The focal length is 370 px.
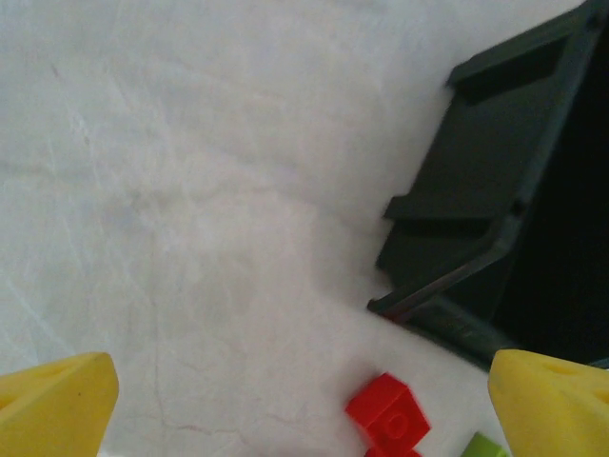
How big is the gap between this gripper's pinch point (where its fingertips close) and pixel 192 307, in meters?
0.090

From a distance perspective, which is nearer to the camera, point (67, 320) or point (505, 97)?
point (67, 320)

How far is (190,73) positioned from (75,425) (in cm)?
14.1

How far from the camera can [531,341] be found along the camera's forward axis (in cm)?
21.5

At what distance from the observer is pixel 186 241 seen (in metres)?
0.167

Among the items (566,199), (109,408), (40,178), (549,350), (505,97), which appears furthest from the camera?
(566,199)

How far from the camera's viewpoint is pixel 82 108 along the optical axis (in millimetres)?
149

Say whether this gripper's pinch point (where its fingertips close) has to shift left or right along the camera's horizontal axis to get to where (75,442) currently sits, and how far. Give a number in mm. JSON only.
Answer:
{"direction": "left", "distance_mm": 48}

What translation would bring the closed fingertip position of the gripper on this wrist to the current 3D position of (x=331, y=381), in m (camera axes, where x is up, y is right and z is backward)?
(-0.046, 0.017, -0.106)

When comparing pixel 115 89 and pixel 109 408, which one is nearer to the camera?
pixel 109 408

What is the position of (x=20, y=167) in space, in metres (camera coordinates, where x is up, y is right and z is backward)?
(0.024, -0.106, -0.141)

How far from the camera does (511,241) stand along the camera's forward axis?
0.138 metres

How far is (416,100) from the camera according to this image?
216mm

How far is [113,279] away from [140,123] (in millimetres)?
67

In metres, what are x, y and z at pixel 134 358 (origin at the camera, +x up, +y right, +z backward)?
(-0.055, -0.071, -0.159)

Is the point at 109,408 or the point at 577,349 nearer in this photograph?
the point at 109,408

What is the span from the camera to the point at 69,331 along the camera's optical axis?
0.149 meters

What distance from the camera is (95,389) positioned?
8.5cm

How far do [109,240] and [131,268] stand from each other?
0.015 meters

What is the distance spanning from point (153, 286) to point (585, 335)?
0.717 feet

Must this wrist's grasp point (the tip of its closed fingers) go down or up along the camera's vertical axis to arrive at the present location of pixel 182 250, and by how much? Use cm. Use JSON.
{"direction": "up", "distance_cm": 2.6}

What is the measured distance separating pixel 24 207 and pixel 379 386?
0.602 ft

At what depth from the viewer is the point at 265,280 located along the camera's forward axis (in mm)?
182

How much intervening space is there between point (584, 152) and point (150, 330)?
28.4 centimetres

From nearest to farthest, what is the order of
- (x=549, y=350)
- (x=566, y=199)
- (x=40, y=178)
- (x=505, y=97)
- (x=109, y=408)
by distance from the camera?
1. (x=109, y=408)
2. (x=40, y=178)
3. (x=505, y=97)
4. (x=549, y=350)
5. (x=566, y=199)

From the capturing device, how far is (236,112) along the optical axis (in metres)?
0.174

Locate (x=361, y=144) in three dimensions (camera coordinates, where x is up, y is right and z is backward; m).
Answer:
(0.046, 0.034, -0.202)
